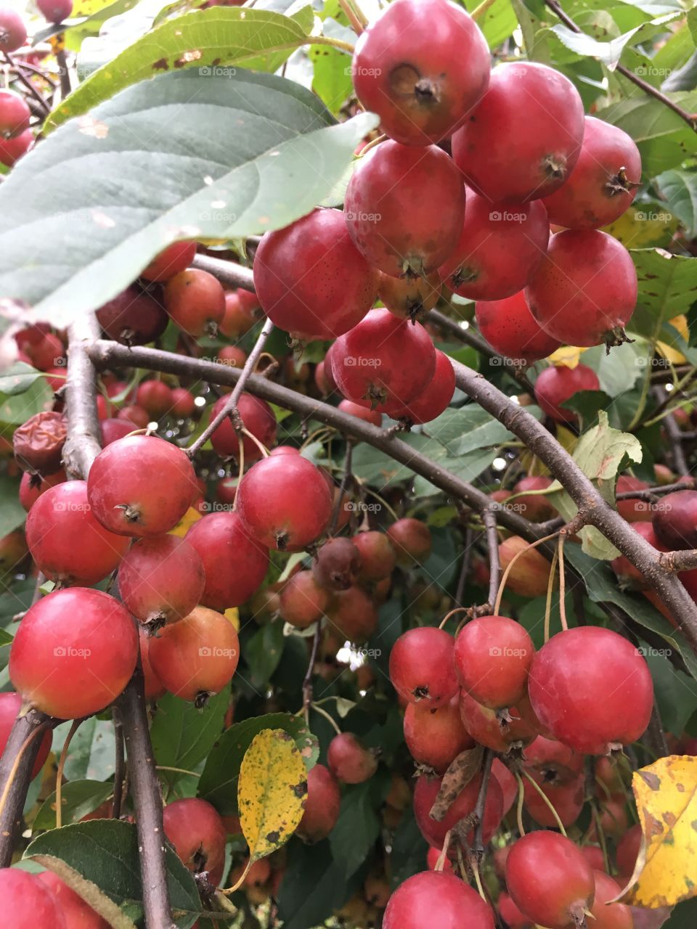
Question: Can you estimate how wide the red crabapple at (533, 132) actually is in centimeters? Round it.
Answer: 2

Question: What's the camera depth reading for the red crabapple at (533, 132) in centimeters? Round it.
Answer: 18

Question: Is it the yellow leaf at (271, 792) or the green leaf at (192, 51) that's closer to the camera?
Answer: green leaf

